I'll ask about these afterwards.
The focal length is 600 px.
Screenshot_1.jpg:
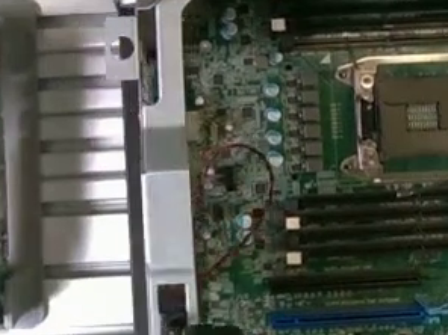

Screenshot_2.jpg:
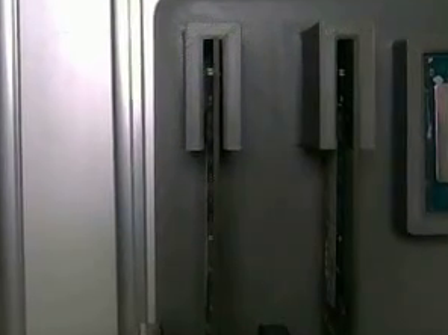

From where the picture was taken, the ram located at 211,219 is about 181 mm away.
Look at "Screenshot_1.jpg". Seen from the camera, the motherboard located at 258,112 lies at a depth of 365 mm.
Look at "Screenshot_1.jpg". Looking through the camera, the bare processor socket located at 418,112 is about 374 mm away.
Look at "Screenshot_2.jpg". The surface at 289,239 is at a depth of 187 mm.
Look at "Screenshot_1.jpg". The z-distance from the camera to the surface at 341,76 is 369 mm.
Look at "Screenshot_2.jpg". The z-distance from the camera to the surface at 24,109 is 185 mm.
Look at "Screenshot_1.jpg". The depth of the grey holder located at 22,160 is 367 mm.
